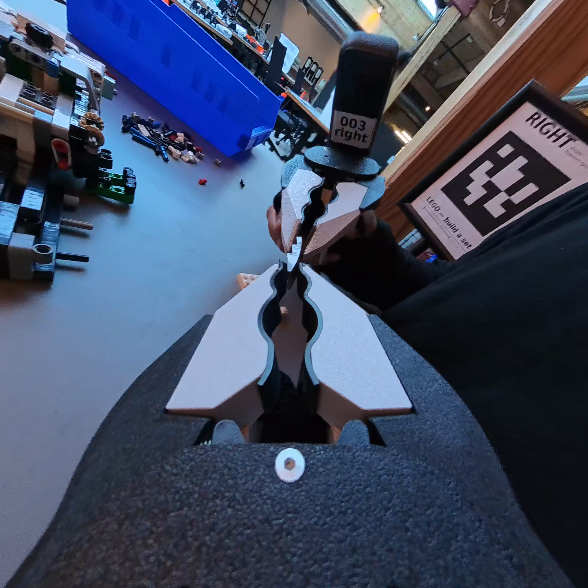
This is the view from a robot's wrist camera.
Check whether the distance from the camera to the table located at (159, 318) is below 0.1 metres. no
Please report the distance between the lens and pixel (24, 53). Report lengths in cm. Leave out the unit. 16.0
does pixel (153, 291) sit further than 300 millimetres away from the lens no
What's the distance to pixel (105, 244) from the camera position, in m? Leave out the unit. 0.180
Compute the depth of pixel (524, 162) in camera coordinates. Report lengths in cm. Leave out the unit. 47.9
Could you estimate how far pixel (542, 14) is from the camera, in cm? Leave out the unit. 52.1
